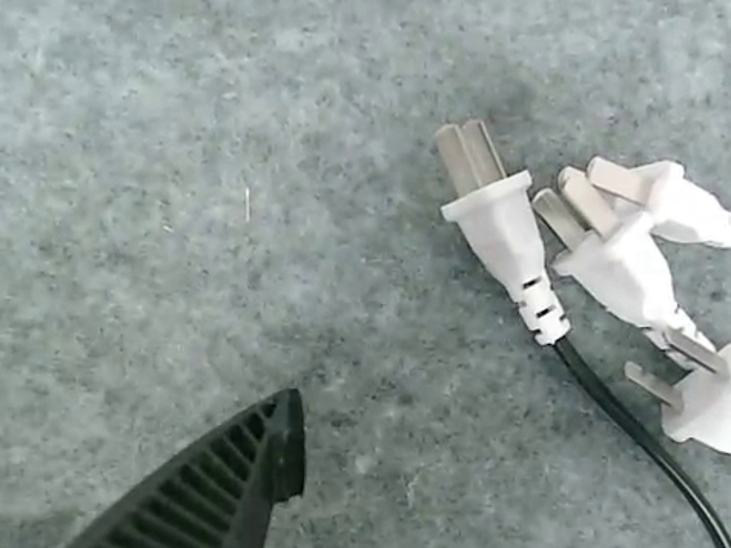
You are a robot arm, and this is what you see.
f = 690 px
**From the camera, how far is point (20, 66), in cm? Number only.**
16.7

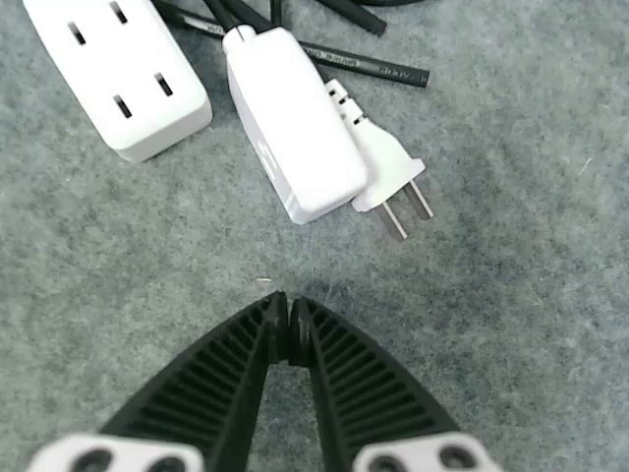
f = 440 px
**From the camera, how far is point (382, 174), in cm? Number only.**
13.3

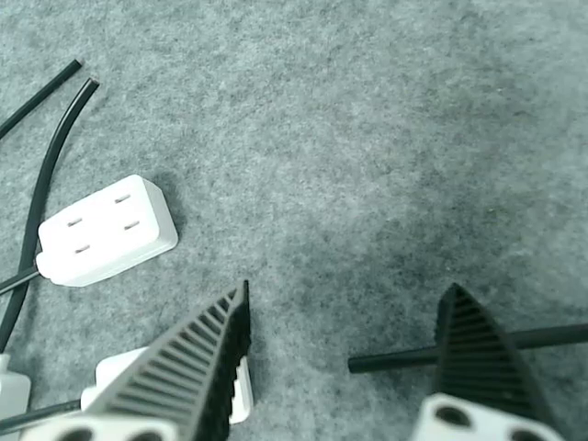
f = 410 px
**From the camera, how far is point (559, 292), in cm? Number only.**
14.0

